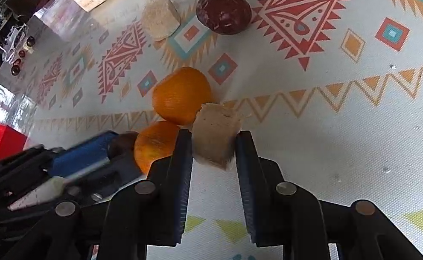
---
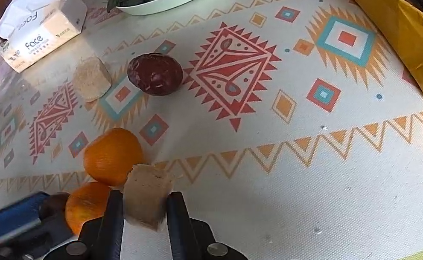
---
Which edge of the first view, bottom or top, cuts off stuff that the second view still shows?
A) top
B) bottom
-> A
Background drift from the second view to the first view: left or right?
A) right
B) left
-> A
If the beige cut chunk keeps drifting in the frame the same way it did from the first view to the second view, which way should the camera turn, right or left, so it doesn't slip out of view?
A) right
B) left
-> B
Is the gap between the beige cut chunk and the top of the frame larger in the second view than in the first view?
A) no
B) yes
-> B
